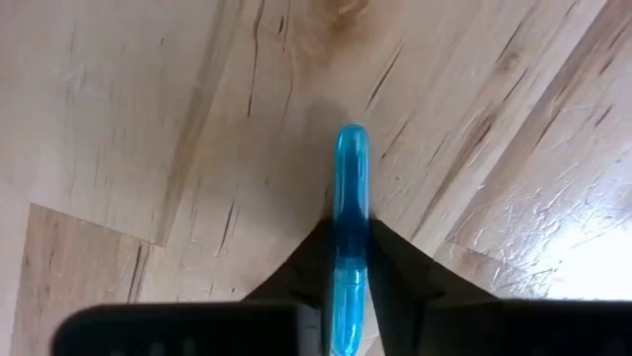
Prompt: Depth reading at pixel column 462, row 107?
Response: About 0.089 meters.

Prompt: Please tell me the depth of the light blue marker at column 352, row 188 as seen from the camera.
Response: About 0.094 meters.

Prompt: Depth estimate for pixel column 304, row 117, please.
Response: About 0.089 meters.

Prompt: Estimate depth: pixel column 281, row 195.
Response: About 0.098 meters.

Prompt: Measure the straight-line distance from pixel column 462, row 107 to pixel column 329, row 77.
Response: About 0.038 meters.

